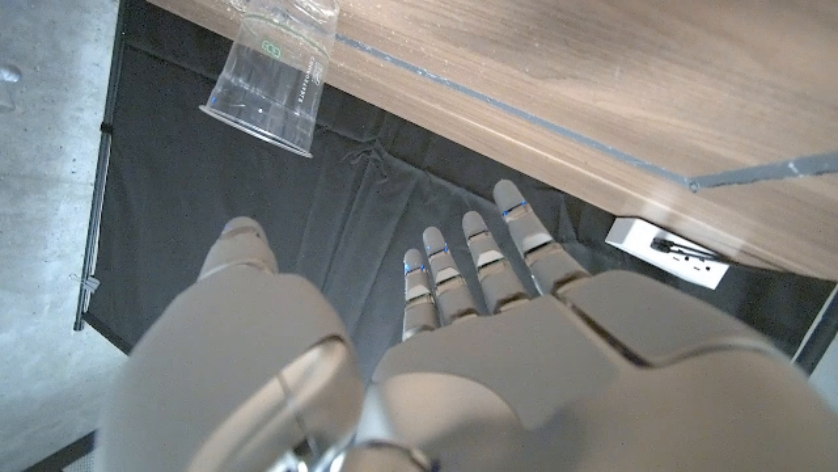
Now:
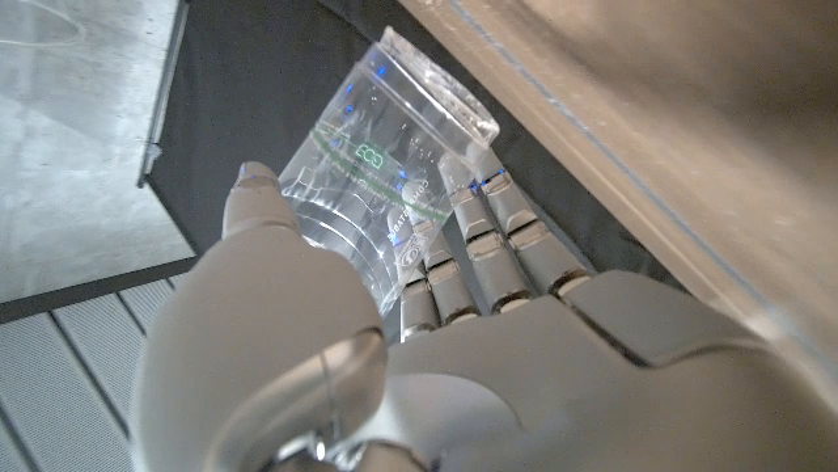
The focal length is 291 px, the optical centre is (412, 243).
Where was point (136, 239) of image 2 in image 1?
[79, 397]
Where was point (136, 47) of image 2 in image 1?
[60, 189]
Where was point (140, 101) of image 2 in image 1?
[70, 240]
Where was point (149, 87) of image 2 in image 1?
[79, 223]
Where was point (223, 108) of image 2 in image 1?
[160, 213]
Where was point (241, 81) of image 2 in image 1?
[175, 183]
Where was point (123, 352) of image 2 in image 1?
out of view
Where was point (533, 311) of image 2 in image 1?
on the gripper
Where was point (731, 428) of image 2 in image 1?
on the gripper
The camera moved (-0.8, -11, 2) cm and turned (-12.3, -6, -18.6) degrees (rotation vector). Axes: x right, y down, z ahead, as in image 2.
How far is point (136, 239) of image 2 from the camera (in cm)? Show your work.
Same point in image 1: (79, 397)
Lens distortion: small, but non-square pixels can throw off triangulation
Estimated depth ~ 125.1 cm
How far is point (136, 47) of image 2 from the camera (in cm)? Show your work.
Same point in image 1: (60, 189)
Lens distortion: small, but non-square pixels can throw off triangulation
Estimated depth ~ 81.0 cm
